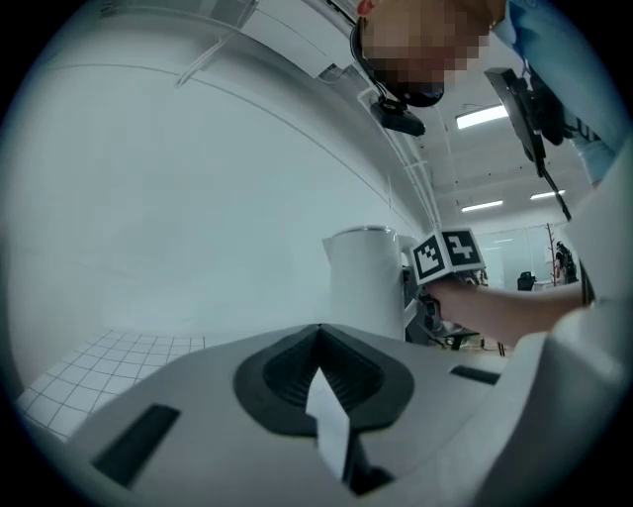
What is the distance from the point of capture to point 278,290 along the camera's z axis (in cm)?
78.6

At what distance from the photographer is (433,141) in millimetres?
2043

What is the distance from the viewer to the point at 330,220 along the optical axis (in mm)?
1106

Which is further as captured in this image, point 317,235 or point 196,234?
point 317,235

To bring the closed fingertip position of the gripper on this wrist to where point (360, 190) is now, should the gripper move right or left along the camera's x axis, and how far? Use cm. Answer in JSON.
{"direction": "right", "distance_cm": 46.1}

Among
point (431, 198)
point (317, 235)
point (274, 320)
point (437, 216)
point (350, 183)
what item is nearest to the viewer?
point (274, 320)

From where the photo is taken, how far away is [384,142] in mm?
2178

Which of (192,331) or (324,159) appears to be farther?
(324,159)

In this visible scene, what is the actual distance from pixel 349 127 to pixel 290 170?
128.3 centimetres

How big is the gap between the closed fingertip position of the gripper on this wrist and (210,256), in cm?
66.3

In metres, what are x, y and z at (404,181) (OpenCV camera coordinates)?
(1.809, -1.440, 2.624)

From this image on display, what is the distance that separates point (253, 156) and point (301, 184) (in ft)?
1.130

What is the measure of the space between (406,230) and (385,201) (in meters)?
0.933

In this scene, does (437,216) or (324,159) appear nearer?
(324,159)

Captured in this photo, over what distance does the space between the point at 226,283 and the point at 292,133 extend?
108.3 cm

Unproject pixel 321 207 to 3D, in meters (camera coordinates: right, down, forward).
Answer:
(0.049, -0.325, 1.054)

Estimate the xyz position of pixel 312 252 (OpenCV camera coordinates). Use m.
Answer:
(-0.021, -0.002, 0.963)

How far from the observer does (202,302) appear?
1.760 ft

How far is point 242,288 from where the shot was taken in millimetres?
661

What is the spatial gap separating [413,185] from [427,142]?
3.740 ft

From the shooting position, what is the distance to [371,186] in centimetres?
162.0

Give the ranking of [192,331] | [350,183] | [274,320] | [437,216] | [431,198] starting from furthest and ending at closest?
[437,216]
[431,198]
[350,183]
[274,320]
[192,331]

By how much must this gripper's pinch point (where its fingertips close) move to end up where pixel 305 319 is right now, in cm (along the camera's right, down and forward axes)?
(-7.1, 36.4, 77.1)

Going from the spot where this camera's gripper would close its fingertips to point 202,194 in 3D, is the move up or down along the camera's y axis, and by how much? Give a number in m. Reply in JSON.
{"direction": "up", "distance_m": 0.316}

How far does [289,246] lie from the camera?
2.803ft

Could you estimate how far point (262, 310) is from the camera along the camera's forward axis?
0.712 m

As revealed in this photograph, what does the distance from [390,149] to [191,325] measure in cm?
351.4
